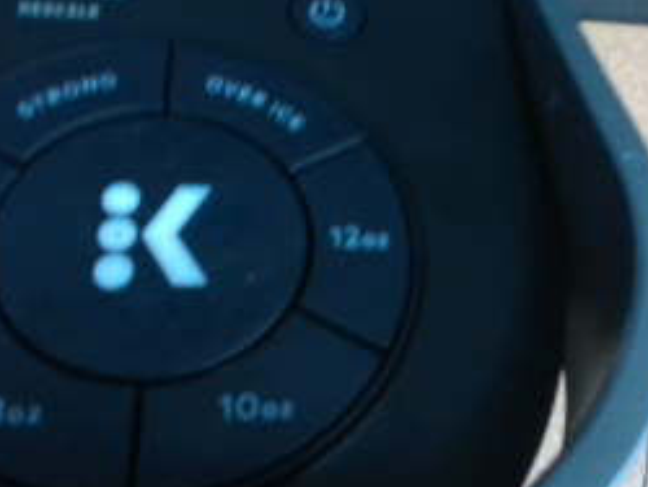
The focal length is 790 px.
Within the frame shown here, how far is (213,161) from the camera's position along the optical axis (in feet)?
0.351

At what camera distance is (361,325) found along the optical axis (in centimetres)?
9.9

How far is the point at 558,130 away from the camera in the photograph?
11.1cm

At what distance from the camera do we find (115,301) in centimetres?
9.7

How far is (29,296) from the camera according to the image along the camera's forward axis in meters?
0.096

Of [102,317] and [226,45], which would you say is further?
[226,45]

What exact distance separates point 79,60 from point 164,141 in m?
0.018

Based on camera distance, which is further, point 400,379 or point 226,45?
point 226,45

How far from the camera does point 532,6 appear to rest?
0.120 metres

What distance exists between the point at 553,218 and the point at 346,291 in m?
0.032

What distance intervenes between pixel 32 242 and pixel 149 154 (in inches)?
0.72

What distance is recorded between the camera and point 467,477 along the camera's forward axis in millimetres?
93

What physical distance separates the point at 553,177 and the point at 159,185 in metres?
0.055

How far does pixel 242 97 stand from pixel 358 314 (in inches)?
1.42

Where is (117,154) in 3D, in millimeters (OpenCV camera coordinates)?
(-27, -12, 106)

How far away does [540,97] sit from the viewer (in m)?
0.116

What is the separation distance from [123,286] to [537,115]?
64 mm

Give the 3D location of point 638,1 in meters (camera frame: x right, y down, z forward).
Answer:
(0.206, -0.159, 0.512)

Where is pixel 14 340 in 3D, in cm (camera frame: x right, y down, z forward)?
(-3.6, 1.1, 9.4)

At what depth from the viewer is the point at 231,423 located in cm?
9.3
